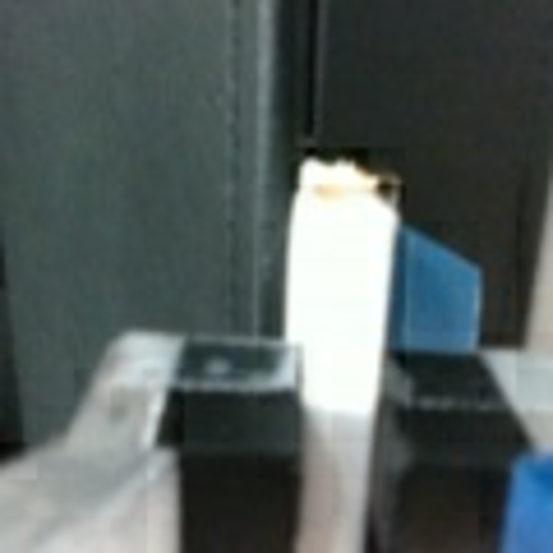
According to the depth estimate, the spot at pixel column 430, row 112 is 8.0 cm from the camera.
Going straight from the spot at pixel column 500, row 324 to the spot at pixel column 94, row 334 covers 6.9 cm.
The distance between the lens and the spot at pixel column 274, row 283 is 7.7 cm.
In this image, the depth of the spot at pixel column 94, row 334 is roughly 12.4 cm.
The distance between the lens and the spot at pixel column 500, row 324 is 9.7 cm.
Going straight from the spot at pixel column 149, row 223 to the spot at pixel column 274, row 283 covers 2.8 cm.
